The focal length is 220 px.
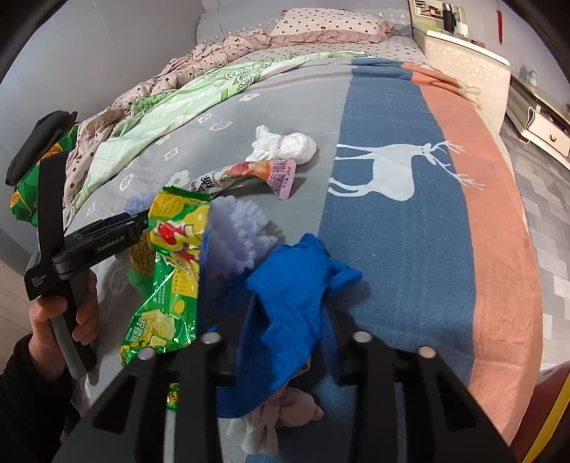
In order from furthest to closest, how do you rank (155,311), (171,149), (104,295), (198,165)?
(171,149) > (198,165) > (104,295) > (155,311)

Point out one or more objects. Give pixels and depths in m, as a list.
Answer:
- pinkish-white tissue scrap (285, 413): 0.097 m
- crumpled blue cloth-like wad (285, 306): 0.110 m

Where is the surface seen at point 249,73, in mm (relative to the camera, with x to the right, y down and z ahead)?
(-104, -494, 493)

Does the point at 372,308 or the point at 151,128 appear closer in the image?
the point at 372,308

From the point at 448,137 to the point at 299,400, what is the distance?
29.7cm

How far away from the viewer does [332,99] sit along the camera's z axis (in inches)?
11.77

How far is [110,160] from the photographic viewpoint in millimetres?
408

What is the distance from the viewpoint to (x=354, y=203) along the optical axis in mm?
178

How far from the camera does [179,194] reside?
14.4 centimetres

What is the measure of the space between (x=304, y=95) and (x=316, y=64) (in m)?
0.238

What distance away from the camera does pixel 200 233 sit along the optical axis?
4.35 inches

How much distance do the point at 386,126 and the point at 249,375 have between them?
0.282 metres

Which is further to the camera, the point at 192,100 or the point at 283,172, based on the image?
the point at 192,100

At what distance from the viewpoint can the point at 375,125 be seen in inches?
8.91

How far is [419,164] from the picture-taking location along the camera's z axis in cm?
17.4

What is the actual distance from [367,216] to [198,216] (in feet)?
0.411

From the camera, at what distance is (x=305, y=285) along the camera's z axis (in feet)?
0.381

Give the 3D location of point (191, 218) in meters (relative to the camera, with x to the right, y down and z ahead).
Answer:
(-0.053, -0.014, 0.116)
